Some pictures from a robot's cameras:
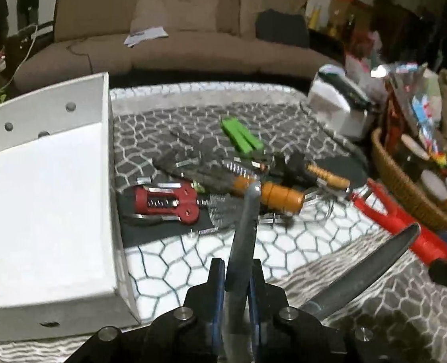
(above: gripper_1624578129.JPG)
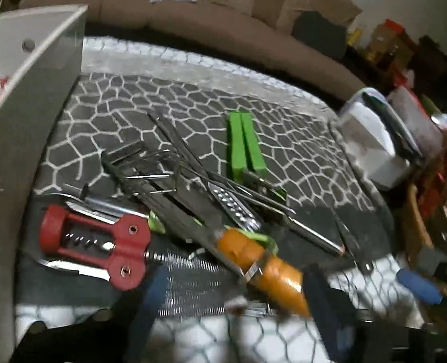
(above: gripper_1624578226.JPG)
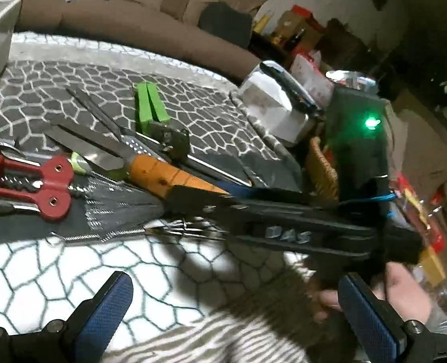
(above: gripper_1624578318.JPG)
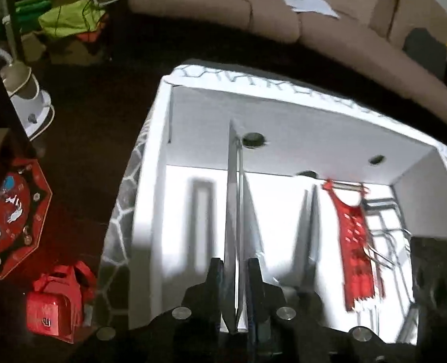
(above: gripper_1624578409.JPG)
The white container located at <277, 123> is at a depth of 7.7 inches.
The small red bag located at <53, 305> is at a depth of 12.1 inches.
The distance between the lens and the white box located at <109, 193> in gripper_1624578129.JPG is 8.0 inches.
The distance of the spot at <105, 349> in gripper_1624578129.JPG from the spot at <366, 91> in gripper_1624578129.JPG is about 27.1 inches.
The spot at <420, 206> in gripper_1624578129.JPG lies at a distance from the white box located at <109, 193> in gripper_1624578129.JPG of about 19.2 inches.
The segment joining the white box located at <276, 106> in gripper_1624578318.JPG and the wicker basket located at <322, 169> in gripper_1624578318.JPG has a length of 6.6 inches.
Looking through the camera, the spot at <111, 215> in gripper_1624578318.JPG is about 7.2 inches away.
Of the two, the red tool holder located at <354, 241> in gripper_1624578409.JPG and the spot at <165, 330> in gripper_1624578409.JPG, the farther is the red tool holder located at <354, 241> in gripper_1624578409.JPG.
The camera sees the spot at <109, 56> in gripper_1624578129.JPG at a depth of 35.8 inches.
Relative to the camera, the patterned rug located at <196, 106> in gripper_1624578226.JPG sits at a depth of 13.8 inches.
